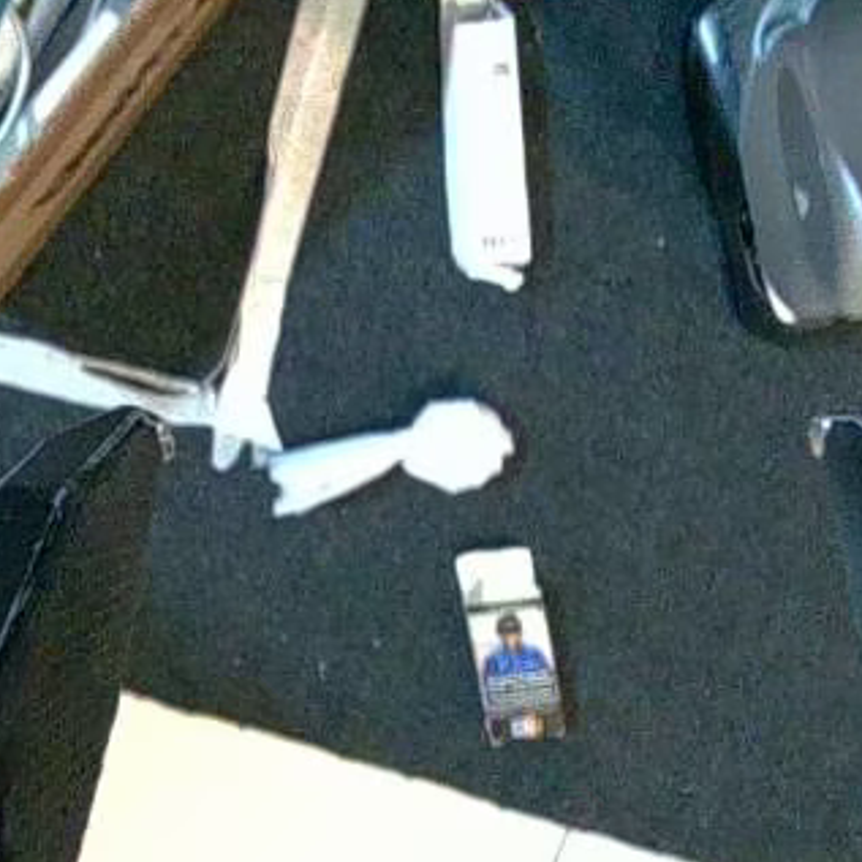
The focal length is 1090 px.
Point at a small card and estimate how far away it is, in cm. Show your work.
Pixel: (501, 594)
Edge pixels: (494, 551), (529, 741)
Size in the image = √((529 - 494)² + (741 - 551)²) = 193 px
True size ≈ 12.2 cm
Depth = focal length · true size / size in the image = 1090 · 12.2 / 193 = 68.9 cm
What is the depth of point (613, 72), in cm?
59.1
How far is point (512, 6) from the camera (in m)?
0.58
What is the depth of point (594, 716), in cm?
67.7
